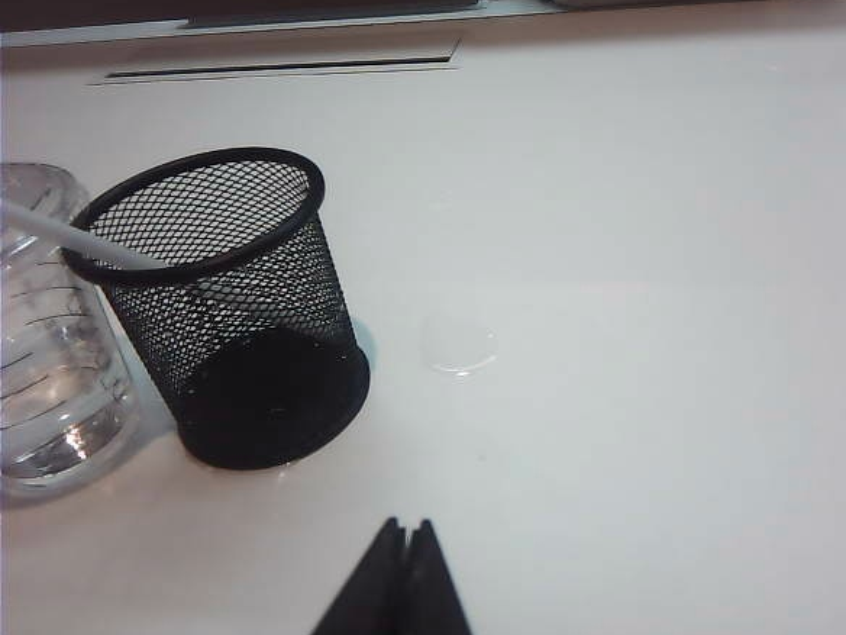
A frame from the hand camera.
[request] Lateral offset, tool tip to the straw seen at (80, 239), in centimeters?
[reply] 12.1 centimeters left
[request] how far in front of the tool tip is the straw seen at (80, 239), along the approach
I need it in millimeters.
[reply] 127 millimeters
